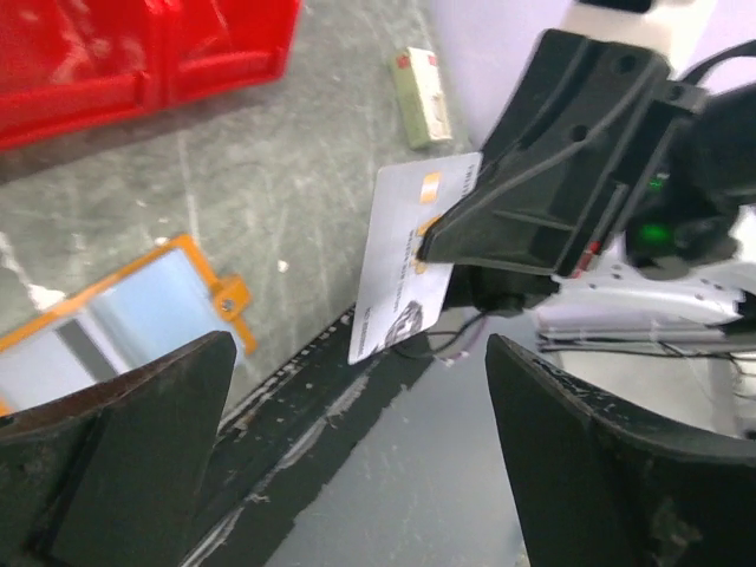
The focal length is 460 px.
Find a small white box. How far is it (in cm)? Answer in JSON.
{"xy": [422, 95], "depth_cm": 54.7}
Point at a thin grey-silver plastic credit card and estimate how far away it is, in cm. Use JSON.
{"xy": [408, 266], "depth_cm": 18.3}
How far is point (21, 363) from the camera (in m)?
0.25
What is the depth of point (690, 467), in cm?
5.2
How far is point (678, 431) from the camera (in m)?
0.07
